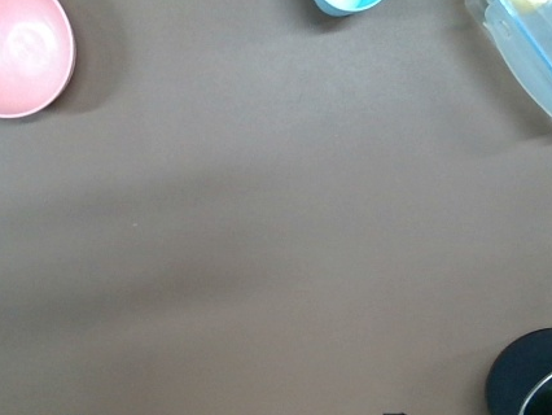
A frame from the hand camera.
i need the depth for point (306, 174)
Roughly 22.0in from the viewpoint.
i need the depth for point (30, 392)
Roughly 23.3in from the viewpoint.
i need the depth for point (389, 101)
Roughly 21.7in from the viewpoint.
i need the depth for point (191, 349)
Roughly 23.2in from the viewpoint.
i need the depth for point (66, 398)
Roughly 23.4in from the viewpoint.
i need the depth for point (245, 9)
Roughly 20.8in from the viewpoint.
What is the distance between point (66, 398) and point (191, 349), measured point to point?
Close to 6.6in.
Report the depth value at point (367, 291).
It's about 23.1in away.
